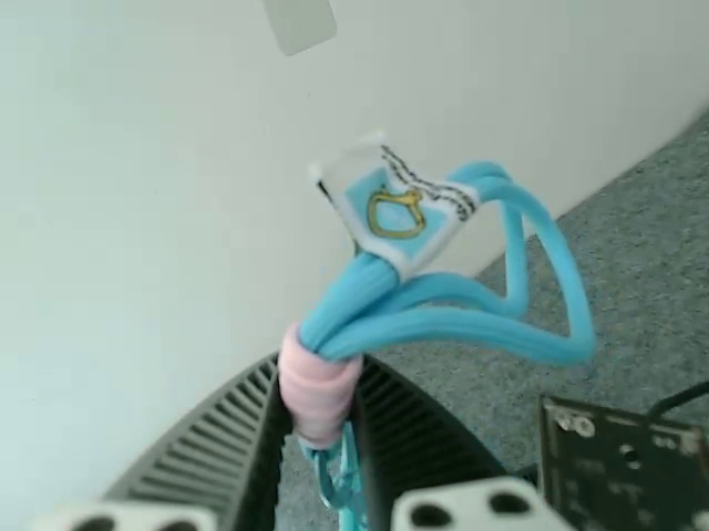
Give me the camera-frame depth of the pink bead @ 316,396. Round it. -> 4 inches.
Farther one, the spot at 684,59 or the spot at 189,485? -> The spot at 684,59.
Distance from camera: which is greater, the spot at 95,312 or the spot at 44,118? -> The spot at 95,312.
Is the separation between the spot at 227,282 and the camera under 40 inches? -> Yes.
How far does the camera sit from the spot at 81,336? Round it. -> 19 inches.
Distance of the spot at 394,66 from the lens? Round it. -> 19 inches.
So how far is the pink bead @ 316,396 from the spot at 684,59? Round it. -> 28 inches.
